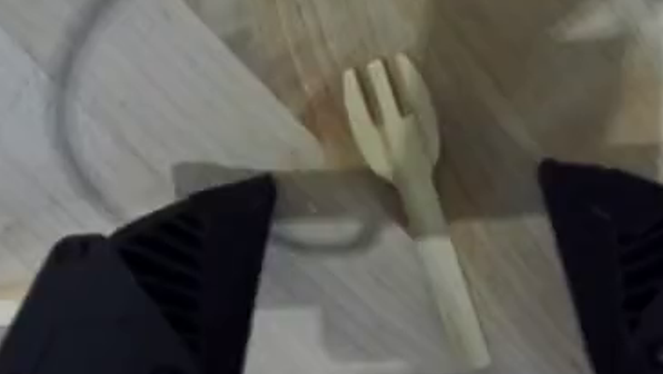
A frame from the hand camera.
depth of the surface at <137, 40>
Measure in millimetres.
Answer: about 196 mm
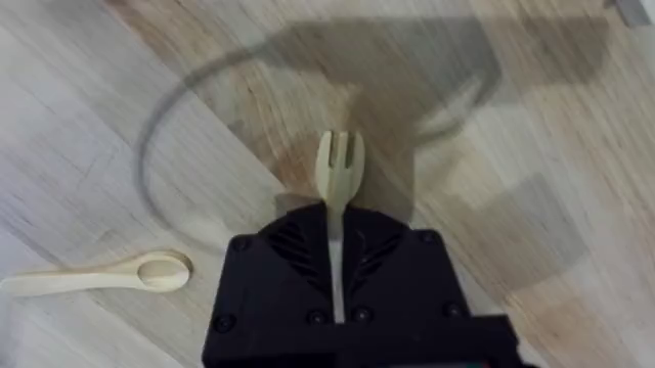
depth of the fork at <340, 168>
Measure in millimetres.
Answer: about 205 mm
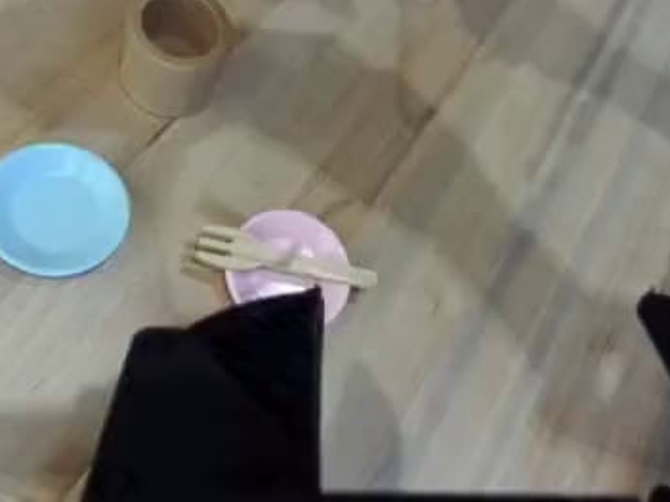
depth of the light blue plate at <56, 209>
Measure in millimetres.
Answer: about 392 mm
